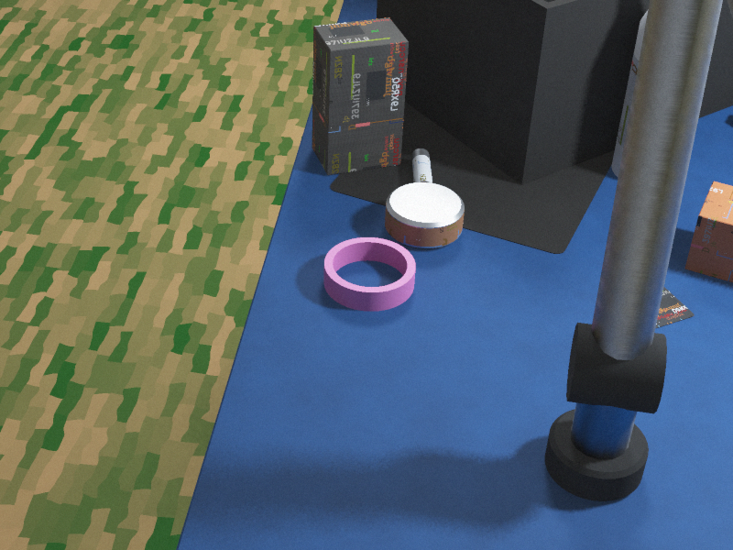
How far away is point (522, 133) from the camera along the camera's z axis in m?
1.322

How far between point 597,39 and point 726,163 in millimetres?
248

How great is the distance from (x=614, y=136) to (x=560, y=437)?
0.542 metres

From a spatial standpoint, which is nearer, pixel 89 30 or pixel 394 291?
pixel 394 291

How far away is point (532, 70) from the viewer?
1.272 metres

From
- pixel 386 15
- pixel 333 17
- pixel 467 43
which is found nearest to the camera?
pixel 467 43

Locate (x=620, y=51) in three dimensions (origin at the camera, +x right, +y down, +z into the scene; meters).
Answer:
(0.290, -0.255, 1.331)

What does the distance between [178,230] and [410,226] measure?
1.207 metres

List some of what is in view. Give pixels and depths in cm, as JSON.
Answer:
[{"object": "battery", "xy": [421, 166], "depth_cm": 133.9}]

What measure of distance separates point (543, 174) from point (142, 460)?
85.3cm

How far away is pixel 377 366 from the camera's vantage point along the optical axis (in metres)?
1.097

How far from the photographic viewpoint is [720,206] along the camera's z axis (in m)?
1.210

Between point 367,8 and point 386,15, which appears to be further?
point 367,8

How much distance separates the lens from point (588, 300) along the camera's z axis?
119.0 centimetres

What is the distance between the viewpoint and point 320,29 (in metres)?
1.296

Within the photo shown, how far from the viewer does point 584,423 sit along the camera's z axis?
953 mm

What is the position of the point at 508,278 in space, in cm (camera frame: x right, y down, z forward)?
(14.8, 0.3, 121.4)

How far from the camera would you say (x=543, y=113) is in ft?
4.292
